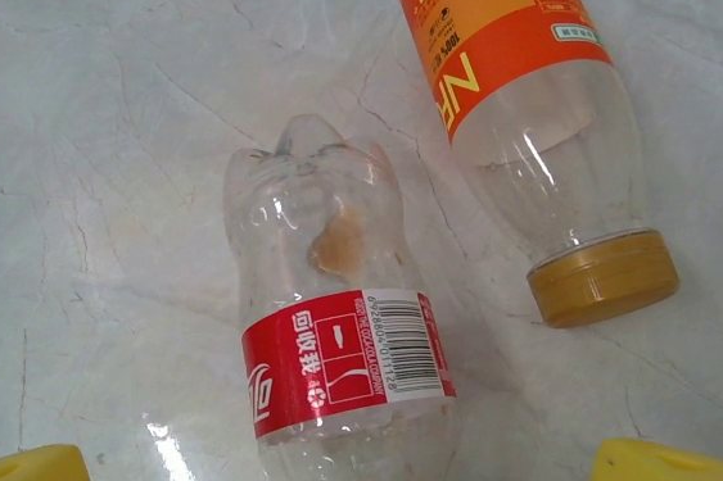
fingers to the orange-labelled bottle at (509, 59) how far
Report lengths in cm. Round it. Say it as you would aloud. fourteen centimetres
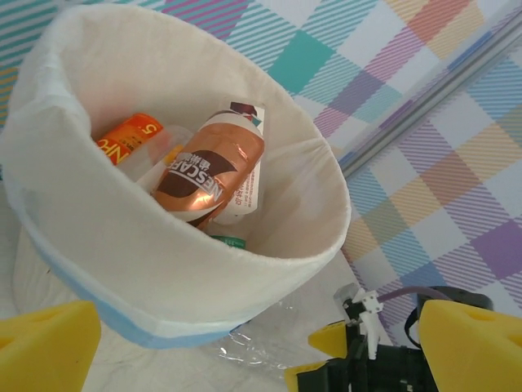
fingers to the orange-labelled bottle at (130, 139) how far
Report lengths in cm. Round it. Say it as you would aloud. twenty-eight centimetres
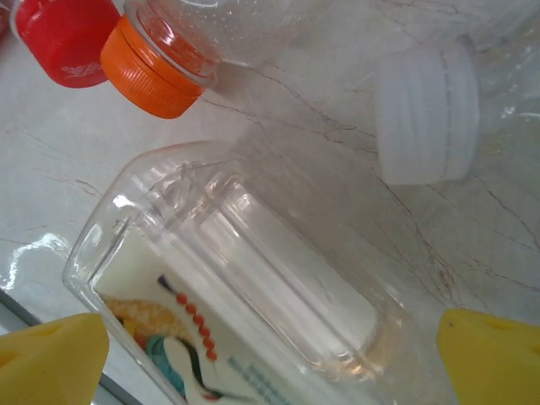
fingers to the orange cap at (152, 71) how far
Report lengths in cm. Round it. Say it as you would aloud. eight centimetres
